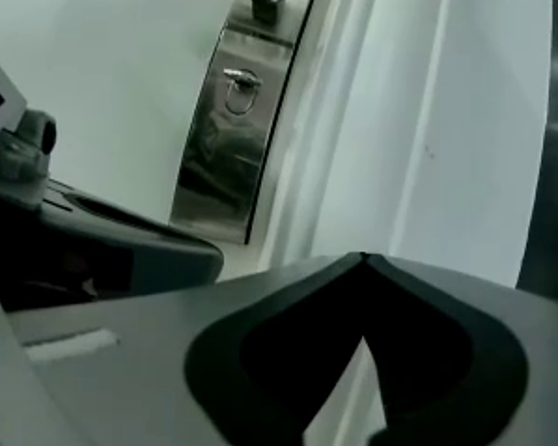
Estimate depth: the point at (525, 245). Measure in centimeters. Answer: Depth: 24.4cm.
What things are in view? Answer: Black gripper fingers, shiny metal plate with a small ring, white panels, dark rounded object
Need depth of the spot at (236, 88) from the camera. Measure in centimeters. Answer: I'd estimate 22.0cm.
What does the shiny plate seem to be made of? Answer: Polished metal
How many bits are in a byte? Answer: Eight bits
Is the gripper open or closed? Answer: The gripper looks closed, with its fingertips together.
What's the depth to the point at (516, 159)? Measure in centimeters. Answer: I'd say 21.2cm.
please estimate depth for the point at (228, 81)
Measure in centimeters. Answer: 21.8cm or so.
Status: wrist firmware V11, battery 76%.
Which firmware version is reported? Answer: The wrist firmware version is V11.
